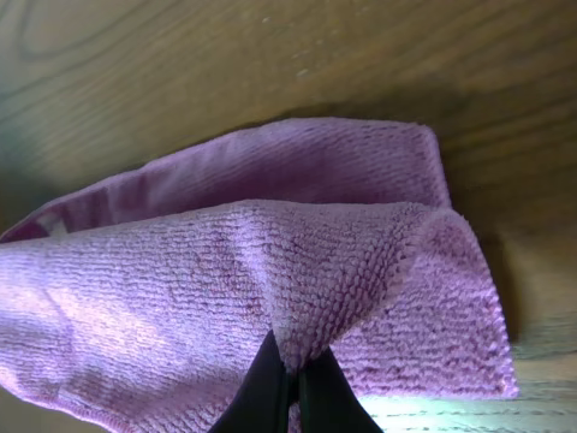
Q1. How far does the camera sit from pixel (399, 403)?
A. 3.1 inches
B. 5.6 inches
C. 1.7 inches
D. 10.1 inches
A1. B

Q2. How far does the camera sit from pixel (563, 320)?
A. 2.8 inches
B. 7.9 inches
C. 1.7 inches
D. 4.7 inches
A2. D

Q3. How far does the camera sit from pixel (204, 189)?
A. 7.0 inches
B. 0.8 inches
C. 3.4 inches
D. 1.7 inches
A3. A

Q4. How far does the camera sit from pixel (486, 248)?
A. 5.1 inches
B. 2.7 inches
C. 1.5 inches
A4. A

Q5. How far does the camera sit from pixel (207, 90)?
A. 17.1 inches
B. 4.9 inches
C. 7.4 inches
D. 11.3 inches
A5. C

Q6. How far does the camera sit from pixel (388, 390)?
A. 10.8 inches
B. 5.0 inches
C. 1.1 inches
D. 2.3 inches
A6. B

